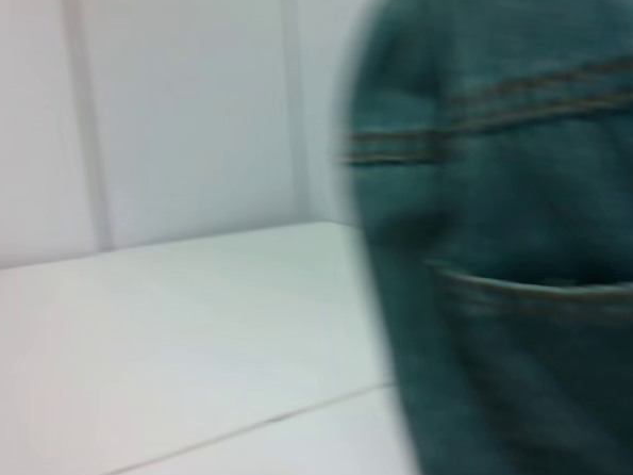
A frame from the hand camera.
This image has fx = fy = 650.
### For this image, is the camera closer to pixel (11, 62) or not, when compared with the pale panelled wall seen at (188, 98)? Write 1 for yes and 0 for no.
1

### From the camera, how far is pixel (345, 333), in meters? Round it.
0.57

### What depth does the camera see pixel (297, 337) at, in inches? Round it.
22

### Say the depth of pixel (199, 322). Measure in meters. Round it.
0.61

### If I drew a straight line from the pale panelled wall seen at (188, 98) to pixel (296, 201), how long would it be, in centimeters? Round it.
27

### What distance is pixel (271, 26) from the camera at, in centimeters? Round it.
97

